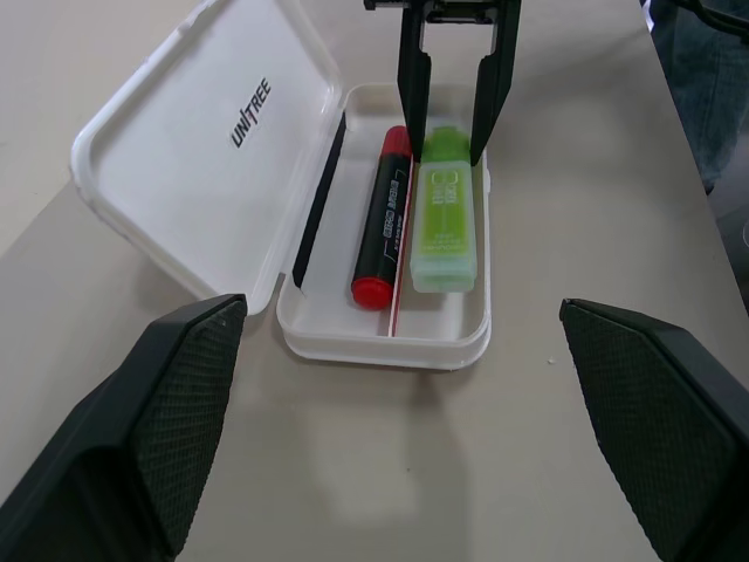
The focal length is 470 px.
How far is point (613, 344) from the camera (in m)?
0.08
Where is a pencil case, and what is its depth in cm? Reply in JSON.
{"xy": [211, 142], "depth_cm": 19.6}
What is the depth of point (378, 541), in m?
0.15
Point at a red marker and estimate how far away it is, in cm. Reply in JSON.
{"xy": [384, 217], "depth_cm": 22.6}
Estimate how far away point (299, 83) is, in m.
0.26
